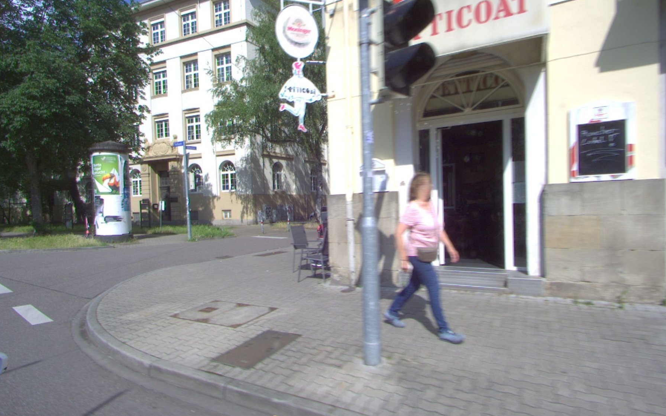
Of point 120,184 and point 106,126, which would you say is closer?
point 120,184

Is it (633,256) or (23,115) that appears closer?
(633,256)

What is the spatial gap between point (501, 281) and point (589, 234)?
4.14ft

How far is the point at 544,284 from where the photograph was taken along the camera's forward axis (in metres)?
4.87

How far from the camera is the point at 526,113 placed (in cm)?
538

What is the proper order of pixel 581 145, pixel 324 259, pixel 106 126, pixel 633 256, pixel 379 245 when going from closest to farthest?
pixel 379 245 → pixel 633 256 → pixel 581 145 → pixel 324 259 → pixel 106 126

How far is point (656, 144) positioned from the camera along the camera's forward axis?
14.5 feet

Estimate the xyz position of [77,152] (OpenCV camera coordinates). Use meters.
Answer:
(-13.96, -2.93, 19.85)

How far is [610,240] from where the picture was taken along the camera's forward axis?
455 centimetres

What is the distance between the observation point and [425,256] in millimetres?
3725

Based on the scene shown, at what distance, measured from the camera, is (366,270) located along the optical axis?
6.12 meters

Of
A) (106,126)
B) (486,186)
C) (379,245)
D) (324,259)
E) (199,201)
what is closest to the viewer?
(379,245)

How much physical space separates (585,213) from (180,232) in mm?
20752

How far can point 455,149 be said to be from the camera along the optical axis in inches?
618

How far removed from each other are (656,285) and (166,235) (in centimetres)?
1925

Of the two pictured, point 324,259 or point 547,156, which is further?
point 324,259

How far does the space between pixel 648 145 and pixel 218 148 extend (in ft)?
91.7

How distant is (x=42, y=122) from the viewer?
1614cm

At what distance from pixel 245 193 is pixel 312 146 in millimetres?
8477

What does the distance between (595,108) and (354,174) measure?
3423 mm

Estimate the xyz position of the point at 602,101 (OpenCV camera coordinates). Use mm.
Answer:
(3370, -1279, 4601)

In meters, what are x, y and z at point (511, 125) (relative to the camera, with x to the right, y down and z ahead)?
(2.68, -1.19, 5.50)

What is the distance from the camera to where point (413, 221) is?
12.6 feet
